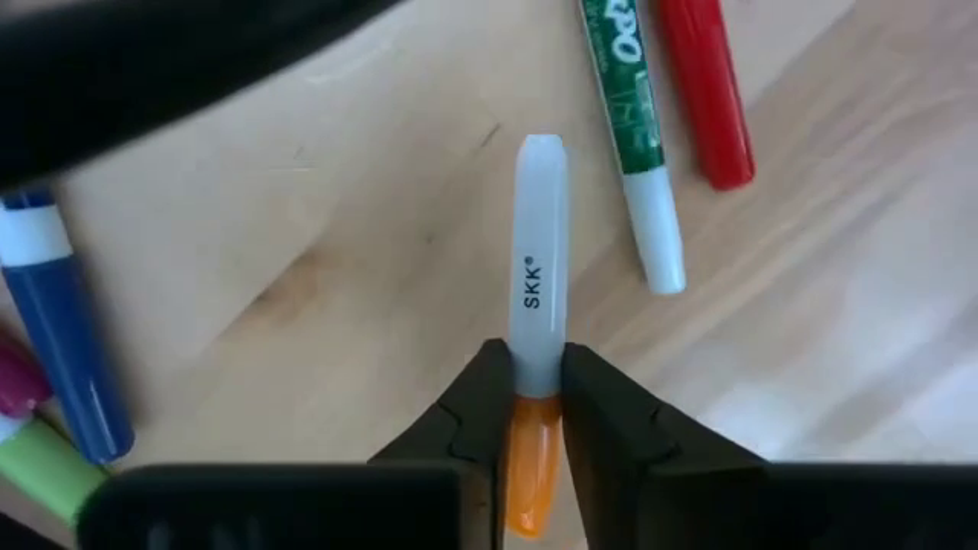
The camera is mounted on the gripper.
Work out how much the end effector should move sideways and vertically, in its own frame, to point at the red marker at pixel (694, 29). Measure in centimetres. Right 3.1 cm, up 6.9 cm.
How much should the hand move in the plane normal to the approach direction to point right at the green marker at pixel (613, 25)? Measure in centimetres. Right 1.3 cm, up 6.9 cm.
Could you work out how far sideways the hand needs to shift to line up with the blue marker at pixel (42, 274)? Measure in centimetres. Left 10.0 cm.
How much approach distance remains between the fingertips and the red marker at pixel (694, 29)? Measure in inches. 0.5 in.
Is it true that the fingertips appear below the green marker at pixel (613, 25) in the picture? Yes.
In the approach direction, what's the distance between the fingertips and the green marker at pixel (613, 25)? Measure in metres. 0.010 m.
